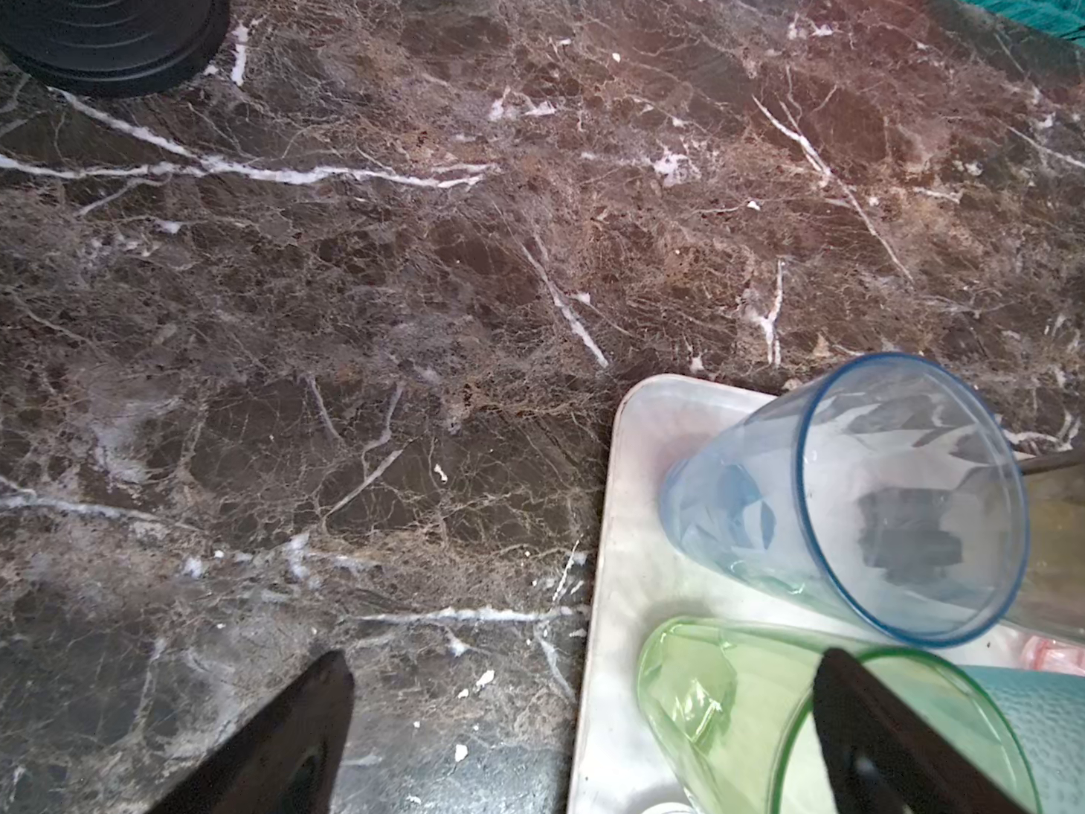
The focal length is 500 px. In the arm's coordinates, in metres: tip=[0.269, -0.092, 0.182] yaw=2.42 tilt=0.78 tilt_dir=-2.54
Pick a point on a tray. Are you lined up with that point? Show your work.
Tray: pixel (649, 586)
Where the gripper would land, going straight down: (500, 596)
Gap right in the picture ≈ 0.078 m
Gap up in the picture ≈ 0.004 m
Picture right, in the arm's axes = (cos(yaw), sin(yaw)) = (cos(2.42), sin(2.42)) = (-0.751, 0.661)
Picture up, in the arm's axes = (-sin(yaw), cos(yaw)) = (-0.661, -0.751)
Move = gap right × picture right + gap up × picture up = 0.078 × (-0.751, 0.661) + 0.004 × (-0.661, -0.751) = (-0.061, 0.049) m
New position = tip + move = (0.269, -0.092) + (-0.061, 0.049) = (0.208, -0.043) m
Distance to move = √((-0.061)² + 0.049²) = 0.078 m
Lined up (within 0.02 m)? 0.078 ≥ 0.02, so no
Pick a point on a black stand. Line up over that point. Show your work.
Black stand: pixel (104, 25)
Where the gripper would land, going straight down: (500, 596)
Gap right in the picture ≈ -0.215 m
Gap up in the picture ≈ 0.266 m
Picture right, in the arm's axes = (cos(yaw), sin(yaw)) = (cos(2.42), sin(2.42)) = (-0.751, 0.661)
Picture up, in the arm's axes = (-sin(yaw), cos(yaw)) = (-0.661, -0.751)
Move = gap right × picture right + gap up × picture up = -0.215 × (-0.751, 0.661) + 0.266 × (-0.661, -0.751) = (-0.014, -0.342) m
New position = tip + move = (0.269, -0.092) + (-0.014, -0.342) = (0.255, -0.434) m
Distance to move = √((-0.014)² + (-0.342)²) = 0.342 m
Lined up before the move (within 0.02 m)? 0.342 ≥ 0.02, so no
